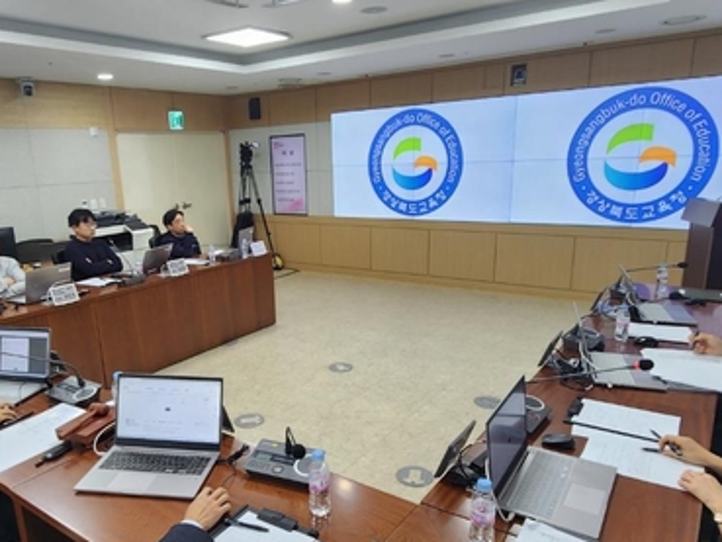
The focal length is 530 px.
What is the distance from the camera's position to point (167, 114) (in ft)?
24.1

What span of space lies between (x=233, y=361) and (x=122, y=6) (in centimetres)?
287

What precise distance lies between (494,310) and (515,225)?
44.5 inches

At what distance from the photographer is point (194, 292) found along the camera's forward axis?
14.9ft

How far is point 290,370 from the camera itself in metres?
4.25

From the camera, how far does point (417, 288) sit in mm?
7016

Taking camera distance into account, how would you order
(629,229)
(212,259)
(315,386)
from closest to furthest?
(315,386) → (212,259) → (629,229)

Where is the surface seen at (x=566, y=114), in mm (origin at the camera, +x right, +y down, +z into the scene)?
(2161, -1652, 6096)

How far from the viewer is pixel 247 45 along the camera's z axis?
5.50 meters

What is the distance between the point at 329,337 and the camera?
5078mm

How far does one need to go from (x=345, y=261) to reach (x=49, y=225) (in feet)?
12.7

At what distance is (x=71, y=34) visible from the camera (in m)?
4.54

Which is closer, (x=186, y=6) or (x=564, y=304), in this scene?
(x=186, y=6)

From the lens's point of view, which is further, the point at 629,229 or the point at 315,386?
the point at 629,229

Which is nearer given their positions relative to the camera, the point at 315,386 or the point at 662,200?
the point at 315,386

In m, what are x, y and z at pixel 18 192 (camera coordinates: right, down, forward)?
(-3.91, -0.87, 5.74)

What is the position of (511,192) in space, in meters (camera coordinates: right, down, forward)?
(1.71, -0.88, 6.51)

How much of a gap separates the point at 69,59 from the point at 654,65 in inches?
219

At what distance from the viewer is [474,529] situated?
1.36m

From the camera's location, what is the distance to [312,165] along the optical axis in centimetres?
778

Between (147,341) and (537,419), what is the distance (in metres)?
3.23

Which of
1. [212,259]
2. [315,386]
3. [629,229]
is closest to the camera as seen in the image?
[315,386]

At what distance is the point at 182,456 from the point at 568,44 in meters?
5.49
